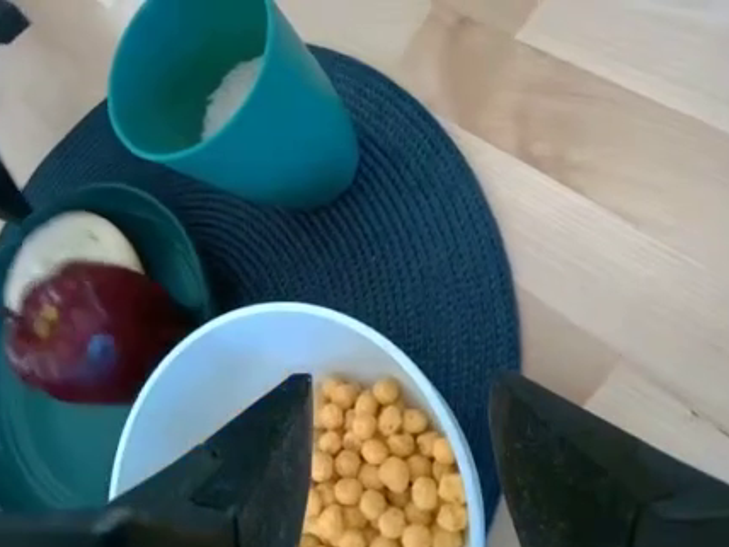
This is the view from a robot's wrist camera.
the teal plate @ (x=40, y=442) distance from fingertips = 32.7 centimeters.
the red fruit @ (x=97, y=324) left/right of gripper = Left.
up/down move to align with the cup @ (x=278, y=155) (tool frame) = Up 3.4 centimeters.
forward reach from the jaw tips to the cup @ (x=278, y=155) = 13.1 centimeters.
the red fruit @ (x=97, y=324) ahead of fingertips along the tool axis = 13.2 centimeters.
